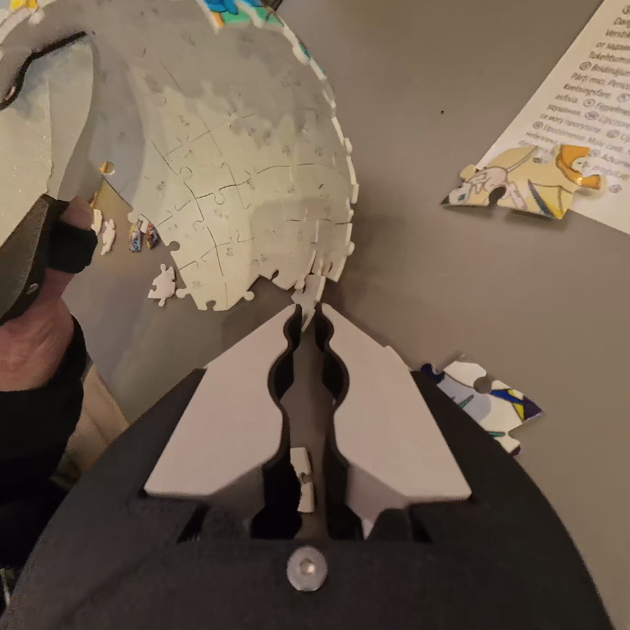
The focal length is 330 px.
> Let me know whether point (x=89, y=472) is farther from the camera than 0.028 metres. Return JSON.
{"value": true}
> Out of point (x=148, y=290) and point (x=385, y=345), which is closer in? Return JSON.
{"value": "point (x=385, y=345)"}
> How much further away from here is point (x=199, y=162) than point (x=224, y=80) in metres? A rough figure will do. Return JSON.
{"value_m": 0.04}
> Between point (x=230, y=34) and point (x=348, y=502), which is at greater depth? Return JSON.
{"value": "point (x=230, y=34)"}
